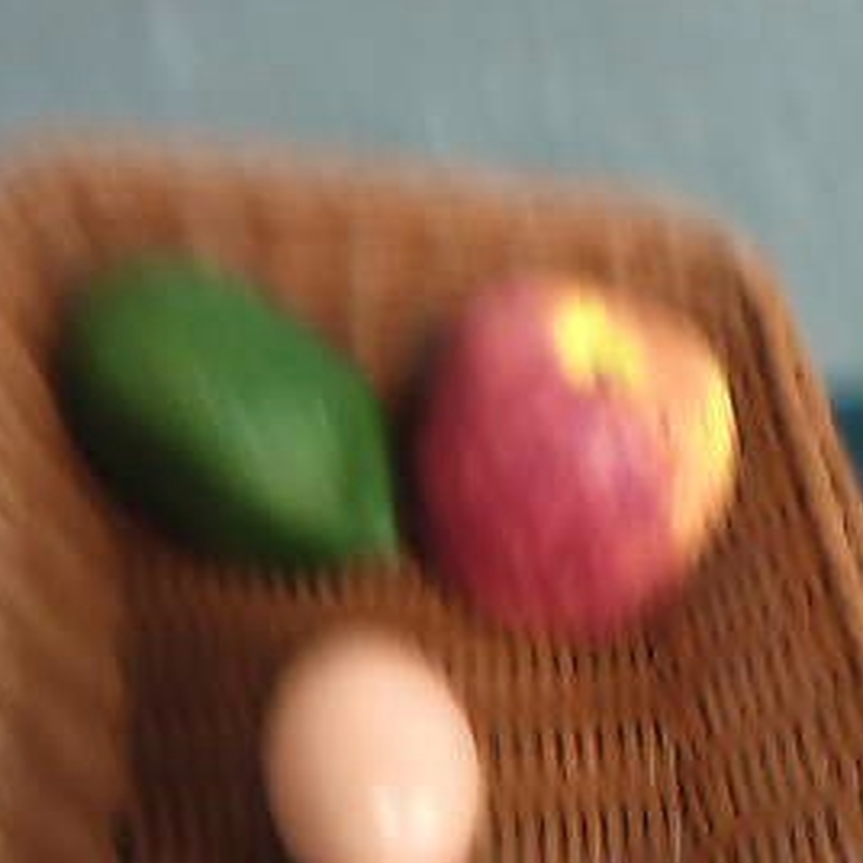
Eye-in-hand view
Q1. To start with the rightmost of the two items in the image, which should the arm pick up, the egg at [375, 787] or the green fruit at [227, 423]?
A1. the egg

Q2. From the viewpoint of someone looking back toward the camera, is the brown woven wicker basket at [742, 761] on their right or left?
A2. left

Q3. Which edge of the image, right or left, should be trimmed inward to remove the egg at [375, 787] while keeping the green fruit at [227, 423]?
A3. right

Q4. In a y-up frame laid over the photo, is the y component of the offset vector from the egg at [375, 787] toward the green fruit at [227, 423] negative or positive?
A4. positive

